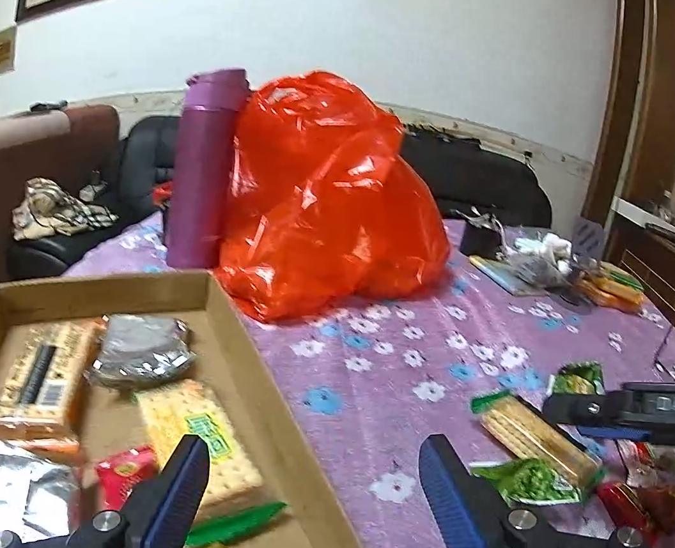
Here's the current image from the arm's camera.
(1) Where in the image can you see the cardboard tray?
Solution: 309,476
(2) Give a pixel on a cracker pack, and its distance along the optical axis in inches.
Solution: 229,471, 6.7 inches
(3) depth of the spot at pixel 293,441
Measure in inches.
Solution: 7.5 inches.
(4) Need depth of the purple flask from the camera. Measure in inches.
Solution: 14.9 inches.
